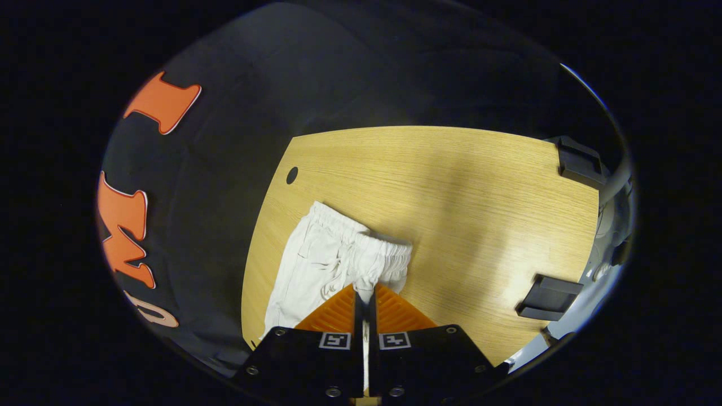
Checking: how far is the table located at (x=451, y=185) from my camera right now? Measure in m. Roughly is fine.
Estimated at 0.20 m.

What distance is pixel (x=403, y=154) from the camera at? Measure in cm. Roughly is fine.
Looks like 26 cm.

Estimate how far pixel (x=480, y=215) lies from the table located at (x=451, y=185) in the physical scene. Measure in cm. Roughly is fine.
approx 6 cm

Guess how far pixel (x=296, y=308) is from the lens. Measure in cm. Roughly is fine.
Depth: 29 cm.

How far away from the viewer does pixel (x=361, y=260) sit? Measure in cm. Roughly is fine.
Somewhere near 14 cm.

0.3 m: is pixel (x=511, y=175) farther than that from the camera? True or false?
False

